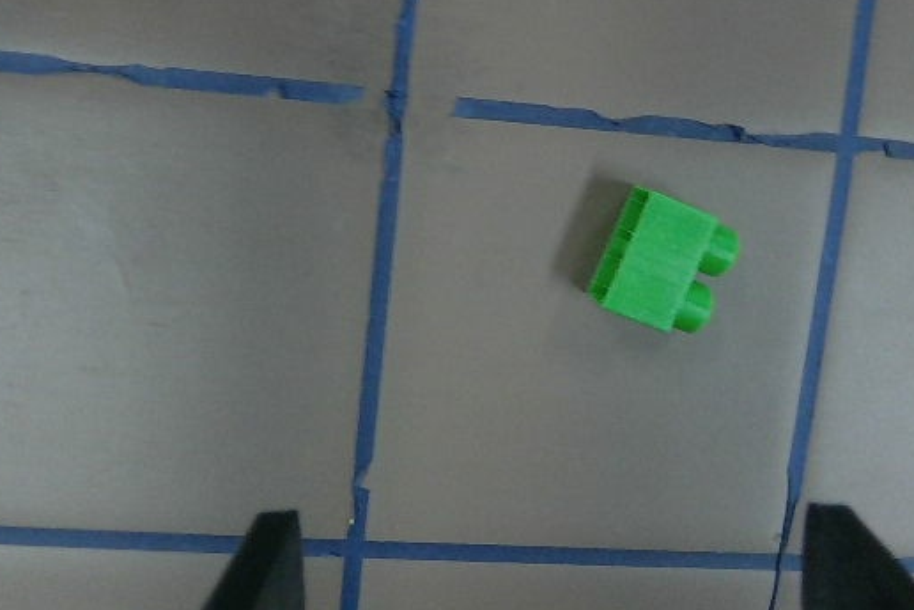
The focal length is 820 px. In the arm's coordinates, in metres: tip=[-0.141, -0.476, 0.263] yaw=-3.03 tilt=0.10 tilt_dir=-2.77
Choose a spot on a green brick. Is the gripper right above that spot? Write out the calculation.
Green brick: pixel (666, 240)
Where the gripper would land: (462, 297)
Offset right in the picture ~ 0.098 m
Offset up in the picture ~ 0.031 m
Picture right, in the arm's axes = (cos(yaw), sin(yaw)) = (cos(-3.03), sin(-3.03)) = (-0.994, -0.111)
Picture up, in the arm's axes = (-sin(yaw), cos(yaw)) = (0.111, -0.994)
Move = offset right * picture right + offset up * picture up = 0.098 * (-0.994, -0.111) + 0.031 * (0.111, -0.994) = (-0.094, -0.042) m
Target = tip + move = (-0.141, -0.476) + (-0.094, -0.042) = (-0.235, -0.518) m
Distance to move = sqrt((-0.094)**2 + (-0.042)**2) = 0.103 m
Lined up (within 0.02 m)? 0.103 >= 0.02, so no
